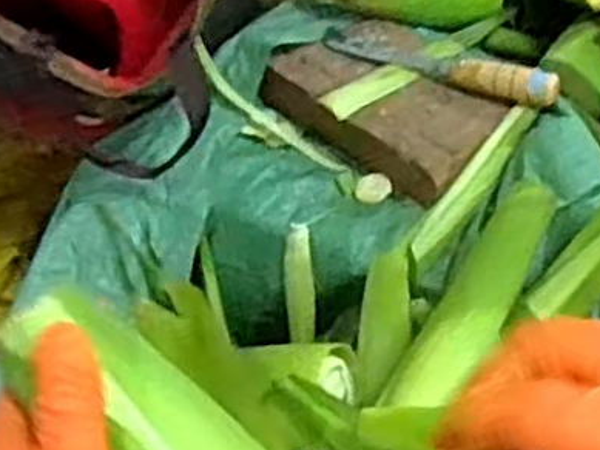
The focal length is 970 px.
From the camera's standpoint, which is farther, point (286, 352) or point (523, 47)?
point (523, 47)

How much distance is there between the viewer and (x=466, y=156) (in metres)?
0.73

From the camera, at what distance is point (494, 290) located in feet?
2.08

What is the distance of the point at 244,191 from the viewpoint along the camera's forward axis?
78.1 cm

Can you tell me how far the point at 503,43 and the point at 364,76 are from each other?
15.3 centimetres

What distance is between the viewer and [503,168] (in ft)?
2.39

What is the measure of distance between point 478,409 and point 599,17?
53.2 cm

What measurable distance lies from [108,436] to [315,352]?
28.5 cm

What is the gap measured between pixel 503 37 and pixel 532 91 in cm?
13.7

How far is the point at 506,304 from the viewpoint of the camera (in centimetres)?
62.8

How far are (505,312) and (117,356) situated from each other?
28.8 centimetres

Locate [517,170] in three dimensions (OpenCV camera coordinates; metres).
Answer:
(0.166, -0.042, 0.722)

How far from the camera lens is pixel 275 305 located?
0.82 m

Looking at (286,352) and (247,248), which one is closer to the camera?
(286,352)

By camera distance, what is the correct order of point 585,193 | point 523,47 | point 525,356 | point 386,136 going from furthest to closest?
point 523,47
point 386,136
point 585,193
point 525,356

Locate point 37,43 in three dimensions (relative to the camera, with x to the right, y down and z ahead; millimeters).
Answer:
(-164, -116, 655)

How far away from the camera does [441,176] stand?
725mm

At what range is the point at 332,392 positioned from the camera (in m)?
0.67

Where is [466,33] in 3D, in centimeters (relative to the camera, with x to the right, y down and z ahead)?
(14.2, -16.4, 81.1)

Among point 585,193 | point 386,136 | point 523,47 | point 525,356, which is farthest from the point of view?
point 523,47

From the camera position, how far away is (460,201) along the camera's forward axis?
0.72 m

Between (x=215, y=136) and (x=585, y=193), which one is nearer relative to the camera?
(x=585, y=193)

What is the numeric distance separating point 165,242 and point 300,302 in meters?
0.11
